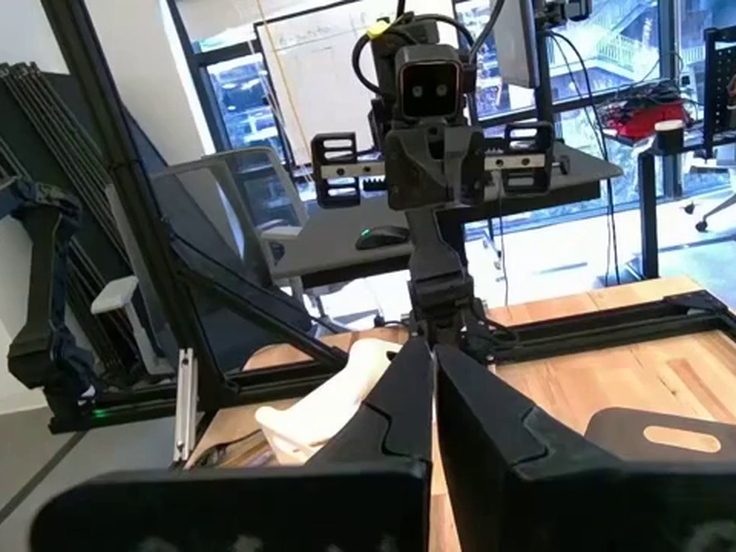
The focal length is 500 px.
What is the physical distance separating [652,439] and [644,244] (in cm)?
247.8

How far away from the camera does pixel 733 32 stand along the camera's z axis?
1.783 metres

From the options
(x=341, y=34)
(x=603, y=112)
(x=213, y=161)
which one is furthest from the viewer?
(x=341, y=34)

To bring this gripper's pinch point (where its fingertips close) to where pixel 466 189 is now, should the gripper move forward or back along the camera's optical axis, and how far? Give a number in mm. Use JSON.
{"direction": "forward", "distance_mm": 266}

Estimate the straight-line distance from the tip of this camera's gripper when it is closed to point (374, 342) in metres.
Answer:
0.593

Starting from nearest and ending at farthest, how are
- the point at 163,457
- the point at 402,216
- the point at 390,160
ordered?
the point at 390,160 → the point at 163,457 → the point at 402,216

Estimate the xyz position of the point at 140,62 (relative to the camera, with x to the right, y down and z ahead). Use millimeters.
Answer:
(-1432, -1350, 3189)

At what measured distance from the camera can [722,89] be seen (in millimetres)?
1849

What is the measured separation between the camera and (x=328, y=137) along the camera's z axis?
0.376 metres

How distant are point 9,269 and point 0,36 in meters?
1.250

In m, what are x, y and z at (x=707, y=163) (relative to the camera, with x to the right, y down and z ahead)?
(2.204, -0.731, 3.078)

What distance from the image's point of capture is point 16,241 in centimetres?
282.1

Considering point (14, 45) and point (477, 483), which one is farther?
point (14, 45)

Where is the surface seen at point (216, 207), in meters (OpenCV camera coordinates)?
(-0.661, -0.301, 2.225)

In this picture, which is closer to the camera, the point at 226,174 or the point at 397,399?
the point at 397,399

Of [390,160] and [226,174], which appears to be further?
[226,174]

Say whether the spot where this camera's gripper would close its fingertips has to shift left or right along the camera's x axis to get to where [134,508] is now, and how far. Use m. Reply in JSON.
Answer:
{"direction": "left", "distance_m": 0.033}

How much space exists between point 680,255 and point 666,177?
0.782 meters

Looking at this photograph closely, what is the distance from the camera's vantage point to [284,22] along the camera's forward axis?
305.3 centimetres

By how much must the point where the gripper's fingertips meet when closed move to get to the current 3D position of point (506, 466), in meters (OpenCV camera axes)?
(0.000, 0.005, -0.049)

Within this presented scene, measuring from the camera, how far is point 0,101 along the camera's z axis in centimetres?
255.1

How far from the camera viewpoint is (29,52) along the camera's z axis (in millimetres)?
2877

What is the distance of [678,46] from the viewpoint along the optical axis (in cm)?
307.0

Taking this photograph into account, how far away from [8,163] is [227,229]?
121.7cm

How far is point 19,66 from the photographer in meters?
2.613

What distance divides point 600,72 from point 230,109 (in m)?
2.550

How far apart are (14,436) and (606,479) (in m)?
3.233
